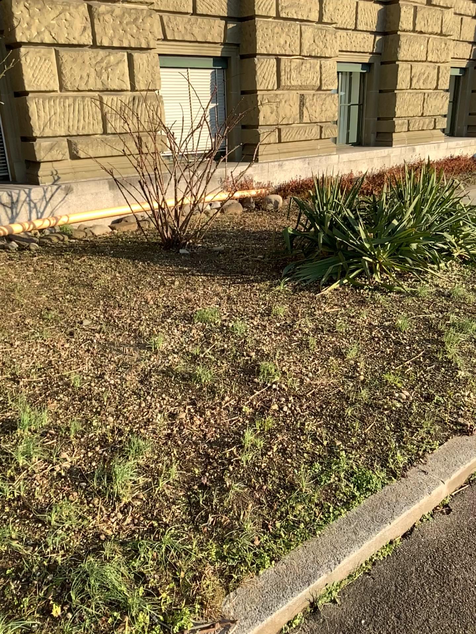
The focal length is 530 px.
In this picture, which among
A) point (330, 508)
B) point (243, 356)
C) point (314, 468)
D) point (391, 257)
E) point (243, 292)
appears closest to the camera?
point (330, 508)

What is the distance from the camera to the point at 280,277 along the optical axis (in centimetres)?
454

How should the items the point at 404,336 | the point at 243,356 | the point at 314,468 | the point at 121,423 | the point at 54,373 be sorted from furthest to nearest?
1. the point at 404,336
2. the point at 243,356
3. the point at 54,373
4. the point at 121,423
5. the point at 314,468

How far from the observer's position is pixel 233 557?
5.86 ft

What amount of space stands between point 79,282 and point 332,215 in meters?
2.30

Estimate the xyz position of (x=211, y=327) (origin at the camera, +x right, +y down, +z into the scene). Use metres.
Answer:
(-0.18, 0.12, 3.60)

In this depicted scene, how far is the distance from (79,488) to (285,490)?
81 cm

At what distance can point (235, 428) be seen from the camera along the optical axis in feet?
8.22

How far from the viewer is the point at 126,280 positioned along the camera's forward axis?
450 cm

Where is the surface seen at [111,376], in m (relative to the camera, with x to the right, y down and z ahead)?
(-0.70, 0.37, 2.96)

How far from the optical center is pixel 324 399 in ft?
9.05

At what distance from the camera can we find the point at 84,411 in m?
2.60

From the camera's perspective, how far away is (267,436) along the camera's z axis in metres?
2.45

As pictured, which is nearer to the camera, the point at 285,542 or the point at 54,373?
the point at 285,542

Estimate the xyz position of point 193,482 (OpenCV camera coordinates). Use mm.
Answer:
(-176, 697, 2125)

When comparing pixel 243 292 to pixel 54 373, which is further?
pixel 243 292

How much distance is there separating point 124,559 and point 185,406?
100cm

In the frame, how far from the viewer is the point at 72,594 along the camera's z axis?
1619 millimetres

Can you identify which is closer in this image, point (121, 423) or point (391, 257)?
point (121, 423)

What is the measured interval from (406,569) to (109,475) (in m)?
1.18

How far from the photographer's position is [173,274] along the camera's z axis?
15.2 ft

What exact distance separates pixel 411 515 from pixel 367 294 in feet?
7.54

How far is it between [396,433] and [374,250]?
2.40 metres
